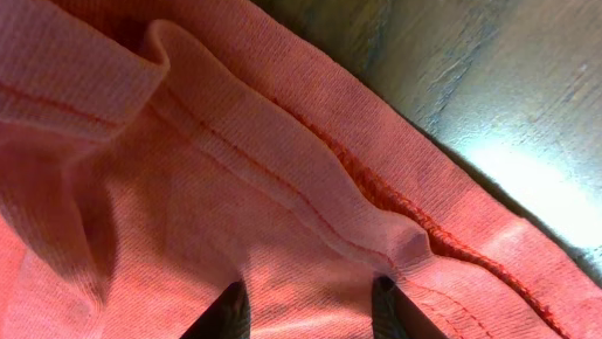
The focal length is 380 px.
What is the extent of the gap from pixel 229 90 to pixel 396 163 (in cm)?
3.7

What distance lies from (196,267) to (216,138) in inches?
1.35

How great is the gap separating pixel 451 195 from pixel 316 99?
3.5 cm

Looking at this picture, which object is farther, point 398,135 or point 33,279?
point 33,279

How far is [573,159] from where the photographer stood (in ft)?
0.25

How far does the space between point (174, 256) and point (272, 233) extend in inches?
1.00

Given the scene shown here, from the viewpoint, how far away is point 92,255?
9.4 centimetres

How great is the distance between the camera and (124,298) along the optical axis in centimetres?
9.9

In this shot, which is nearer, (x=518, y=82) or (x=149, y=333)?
(x=518, y=82)

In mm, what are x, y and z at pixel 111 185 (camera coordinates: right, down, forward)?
(-42, 4, 85)

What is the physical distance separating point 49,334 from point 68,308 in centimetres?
1.2

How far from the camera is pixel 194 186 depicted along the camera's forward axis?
0.08 metres

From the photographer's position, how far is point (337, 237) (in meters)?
0.09

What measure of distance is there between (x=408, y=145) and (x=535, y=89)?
0.03 metres

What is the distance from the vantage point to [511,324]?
8.9 cm

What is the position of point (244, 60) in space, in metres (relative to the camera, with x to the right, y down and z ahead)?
(-0.011, -0.021, 0.073)

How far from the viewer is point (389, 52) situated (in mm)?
71

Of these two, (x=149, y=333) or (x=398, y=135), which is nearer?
(x=398, y=135)

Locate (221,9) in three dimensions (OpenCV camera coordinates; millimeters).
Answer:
(-14, -29, 69)

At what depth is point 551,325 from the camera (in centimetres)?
8.9

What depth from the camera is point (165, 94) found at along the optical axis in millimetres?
75
